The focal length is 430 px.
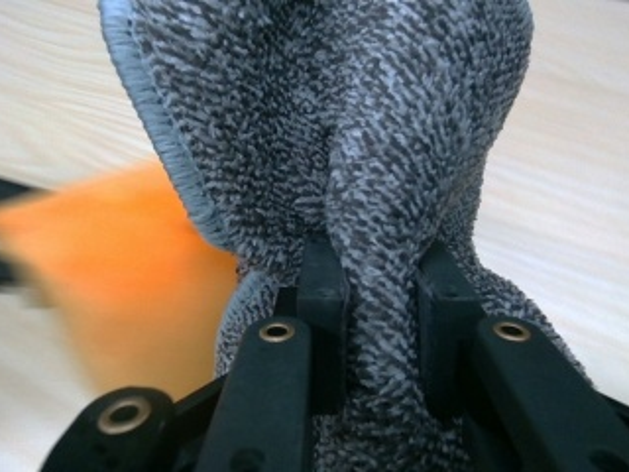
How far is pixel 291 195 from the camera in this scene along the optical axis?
0.308 feet

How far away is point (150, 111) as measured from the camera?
84 millimetres

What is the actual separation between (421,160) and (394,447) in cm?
5.3

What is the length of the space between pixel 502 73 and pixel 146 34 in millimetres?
66

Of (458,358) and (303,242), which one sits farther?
(303,242)

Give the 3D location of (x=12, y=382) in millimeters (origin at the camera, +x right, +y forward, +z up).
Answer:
(-181, 263, -88)

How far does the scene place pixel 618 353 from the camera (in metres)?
0.234

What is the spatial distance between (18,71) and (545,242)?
1.551 feet

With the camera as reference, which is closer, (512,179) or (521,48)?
(521,48)

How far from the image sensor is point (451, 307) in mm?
72

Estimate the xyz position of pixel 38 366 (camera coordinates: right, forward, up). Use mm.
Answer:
(-168, 266, -80)

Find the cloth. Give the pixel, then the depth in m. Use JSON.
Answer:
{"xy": [386, 295], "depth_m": 0.080}

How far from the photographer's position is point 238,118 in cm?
8.5

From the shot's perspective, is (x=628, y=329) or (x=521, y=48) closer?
(x=521, y=48)

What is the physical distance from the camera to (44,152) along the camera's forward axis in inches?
13.90

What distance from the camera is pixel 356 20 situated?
80 mm

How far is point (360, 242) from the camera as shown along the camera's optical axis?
0.082 metres
